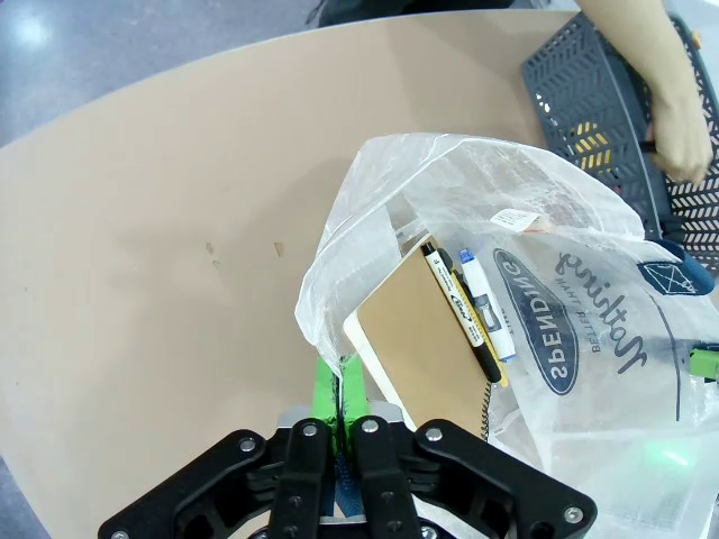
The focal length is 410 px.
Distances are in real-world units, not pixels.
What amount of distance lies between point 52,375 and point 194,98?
0.945 ft

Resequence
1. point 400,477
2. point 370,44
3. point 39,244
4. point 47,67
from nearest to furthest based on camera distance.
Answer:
point 400,477 < point 39,244 < point 370,44 < point 47,67

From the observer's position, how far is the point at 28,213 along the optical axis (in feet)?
0.942

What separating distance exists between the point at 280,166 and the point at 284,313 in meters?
0.126

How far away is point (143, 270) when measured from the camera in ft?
1.031

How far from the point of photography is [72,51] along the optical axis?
104.0 centimetres

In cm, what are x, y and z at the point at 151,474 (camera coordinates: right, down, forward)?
(-19.5, 18.6, 31.5)

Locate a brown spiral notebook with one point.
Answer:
[420,337]

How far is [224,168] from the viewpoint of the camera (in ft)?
1.074

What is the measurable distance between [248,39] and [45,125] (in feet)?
3.580

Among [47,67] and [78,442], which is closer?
[78,442]

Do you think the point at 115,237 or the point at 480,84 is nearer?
the point at 115,237

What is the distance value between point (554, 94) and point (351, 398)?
36.2cm

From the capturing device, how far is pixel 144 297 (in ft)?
1.033

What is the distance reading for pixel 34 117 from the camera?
1.030 metres

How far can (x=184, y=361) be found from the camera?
0.323 m

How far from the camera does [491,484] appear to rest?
3.26 inches

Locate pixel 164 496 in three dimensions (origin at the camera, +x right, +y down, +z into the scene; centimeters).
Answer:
(-4.5, 5.1, 7.6)
